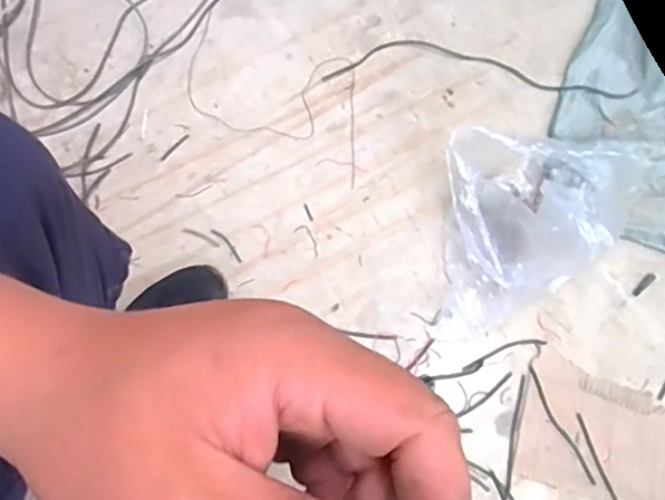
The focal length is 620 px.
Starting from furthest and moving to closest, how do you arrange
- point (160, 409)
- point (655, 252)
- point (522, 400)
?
1. point (655, 252)
2. point (522, 400)
3. point (160, 409)

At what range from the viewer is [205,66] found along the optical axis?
0.888 metres

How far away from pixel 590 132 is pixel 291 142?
0.424 m

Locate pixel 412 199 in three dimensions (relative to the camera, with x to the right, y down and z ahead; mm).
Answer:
(108, -69, 838)

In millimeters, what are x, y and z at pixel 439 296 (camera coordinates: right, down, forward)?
(136, 59, 790)

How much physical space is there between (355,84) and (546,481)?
22.86 inches

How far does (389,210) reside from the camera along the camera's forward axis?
82.7 cm

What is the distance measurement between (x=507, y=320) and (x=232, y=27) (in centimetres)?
57.6

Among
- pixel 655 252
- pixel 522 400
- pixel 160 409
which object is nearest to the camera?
pixel 160 409

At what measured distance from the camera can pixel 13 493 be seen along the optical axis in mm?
363

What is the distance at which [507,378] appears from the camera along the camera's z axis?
76.2 centimetres

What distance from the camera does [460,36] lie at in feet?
3.080

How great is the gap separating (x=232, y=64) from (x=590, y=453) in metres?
0.695

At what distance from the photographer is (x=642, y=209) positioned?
0.857 meters

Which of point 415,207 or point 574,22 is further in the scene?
point 574,22

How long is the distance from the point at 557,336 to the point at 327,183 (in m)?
0.355

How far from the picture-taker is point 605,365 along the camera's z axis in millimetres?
775

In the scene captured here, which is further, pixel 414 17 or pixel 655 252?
pixel 414 17

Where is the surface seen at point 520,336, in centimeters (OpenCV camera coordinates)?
(23.7, 10.9, 78.3)

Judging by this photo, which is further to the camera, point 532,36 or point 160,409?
point 532,36

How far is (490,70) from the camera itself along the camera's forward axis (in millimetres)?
922

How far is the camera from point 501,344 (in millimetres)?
778

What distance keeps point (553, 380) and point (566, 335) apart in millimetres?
62
